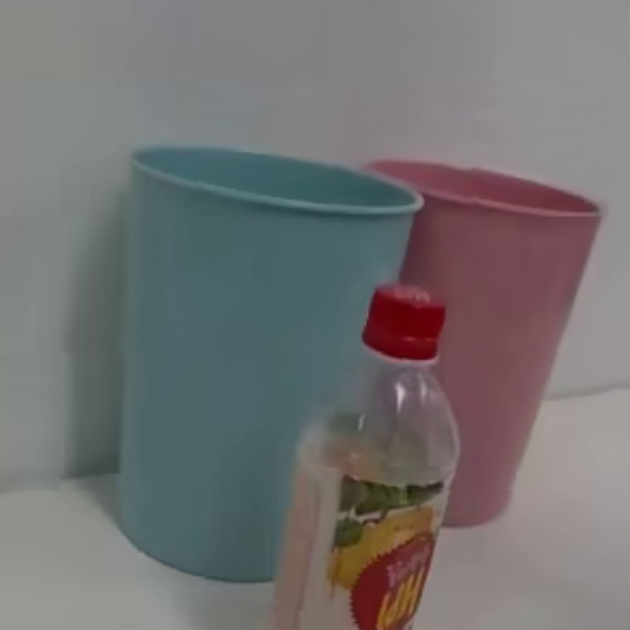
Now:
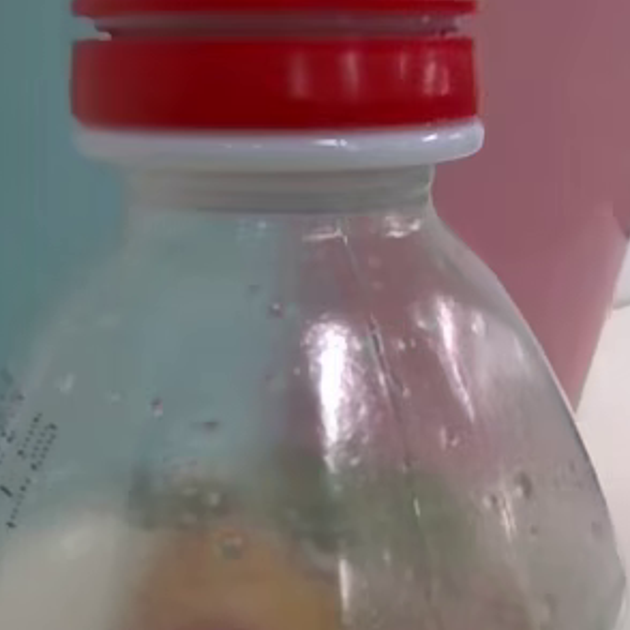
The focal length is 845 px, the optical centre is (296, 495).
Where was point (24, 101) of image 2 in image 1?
[303, 297]
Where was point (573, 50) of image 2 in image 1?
[516, 268]
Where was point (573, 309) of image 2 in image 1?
[518, 384]
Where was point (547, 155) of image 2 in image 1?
[504, 311]
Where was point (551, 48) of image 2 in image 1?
[506, 267]
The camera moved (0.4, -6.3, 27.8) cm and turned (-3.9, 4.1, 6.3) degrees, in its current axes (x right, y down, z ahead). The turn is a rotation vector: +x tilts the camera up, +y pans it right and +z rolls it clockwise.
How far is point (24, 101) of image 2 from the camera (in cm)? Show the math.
Match in image 1: (303, 297)
Lens distortion: small
With the camera's turn undone = (303, 297) rotated by (3.9, -4.1, -6.3) degrees = (217, 238)
Disparity in x = 217 - 24 = 193 px
Pixels from centre = 217 - 296 = -79 px
Depth = (focal length * move right - pixels from centre * move ahead) / disparity = (845 * 0.4 - (-79) * 27.8) / 193 = (338 - (-2196.2)) / 193 = 2534.2 / 193 = 13.1 cm
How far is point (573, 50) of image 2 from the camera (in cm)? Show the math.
Match in image 1: (516, 268)
Lens distortion: small
With the camera's turn undone = (516, 268) rotated by (3.9, -4.1, -6.3) degrees = (427, 189)
Disparity in x = 427 - 573 = -146 px
Pixels from centre = 427 - 296 = 131 px
Depth = (focal length * move right - pixels from centre * move ahead) / disparity = (845 * 0.4 - 131 * 27.8) / (-146) = (338 - 3641.8) / (-146) = -3303.8 / (-146) = 22.6 cm
